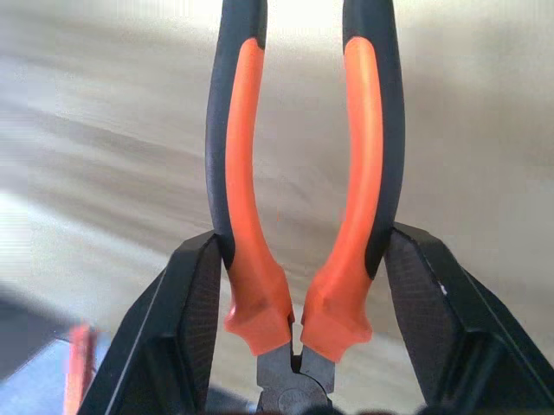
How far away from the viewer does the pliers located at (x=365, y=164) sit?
I'd say 80 millimeters.
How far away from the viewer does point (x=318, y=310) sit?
I'd say 87 millimeters.
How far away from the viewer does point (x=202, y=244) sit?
I'd say 83 millimeters.
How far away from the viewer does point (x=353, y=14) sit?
I'd say 79 millimeters.
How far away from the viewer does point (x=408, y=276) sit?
I'd say 80 millimeters.
